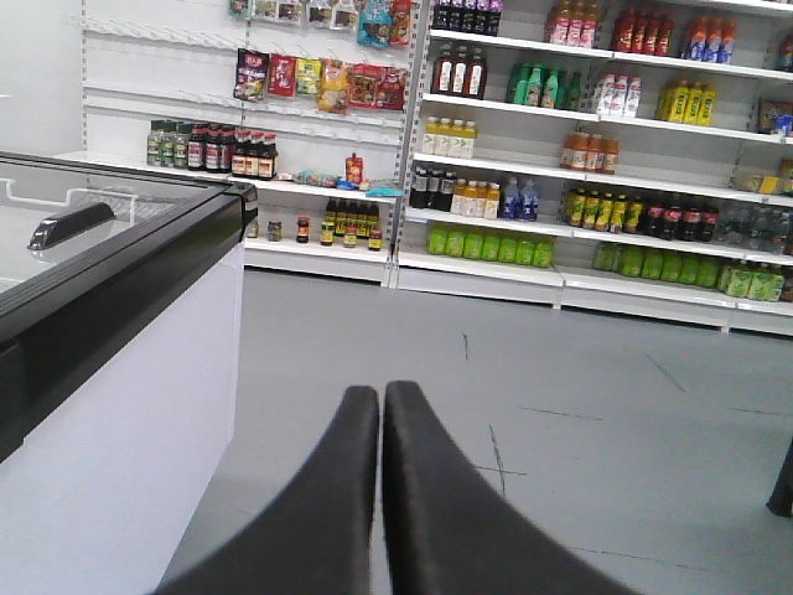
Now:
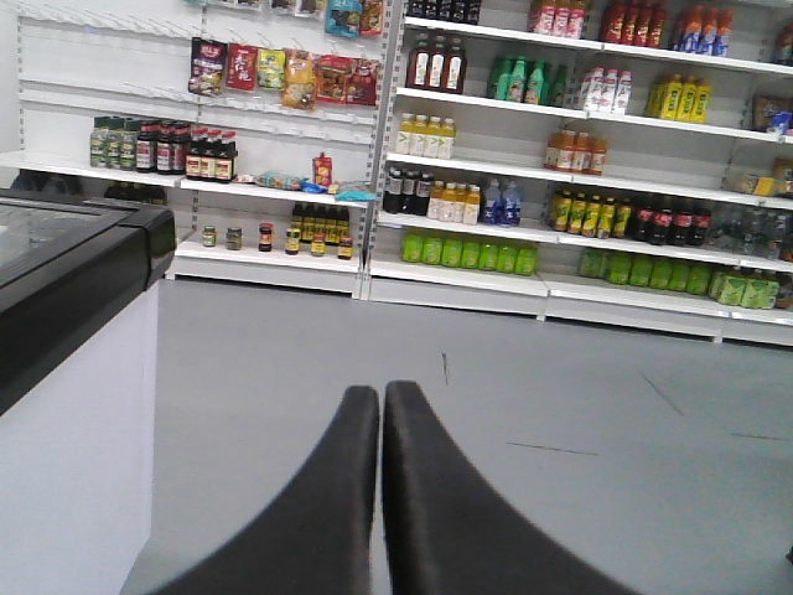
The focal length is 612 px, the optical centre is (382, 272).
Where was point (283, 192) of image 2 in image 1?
[318, 189]
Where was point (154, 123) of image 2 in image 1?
[203, 126]
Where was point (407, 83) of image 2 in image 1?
[432, 89]
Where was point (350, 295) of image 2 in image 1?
[379, 283]
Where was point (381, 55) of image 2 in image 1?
[408, 63]
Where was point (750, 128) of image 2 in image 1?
[755, 130]
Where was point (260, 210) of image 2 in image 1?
[298, 205]
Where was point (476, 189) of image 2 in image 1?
[496, 186]
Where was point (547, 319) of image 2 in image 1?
[562, 307]
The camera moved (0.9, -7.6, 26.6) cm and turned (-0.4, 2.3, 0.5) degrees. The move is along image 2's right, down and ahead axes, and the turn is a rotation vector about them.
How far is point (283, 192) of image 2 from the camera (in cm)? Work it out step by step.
Match in image 1: (318, 189)
Lens distortion: small
With the camera's turn undone = (318, 189) rotated by (0.4, -2.3, -0.5) degrees = (292, 185)
Parallax in x = 292 − 283 = 9 px, too small to triangulate
Depth ≈ 290.2 cm
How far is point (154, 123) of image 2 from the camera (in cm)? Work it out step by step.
Match in image 1: (203, 126)
Lens distortion: small
With the camera's turn undone = (203, 126) rotated by (0.4, -2.3, -0.5) degrees = (174, 121)
Parallax in x = 174 − 154 = 20 px
Pixels from centre = 174 − 382 = -208 px
Depth = (focal length × move right − pixels from centre × move ahead) ÷ parallax = (612 × 0.9 − (-208) × 26.6) ÷ 20 = (550.8 − (-5532.8)) ÷ 20 = 6083.6 ÷ 20 = 304.2 cm
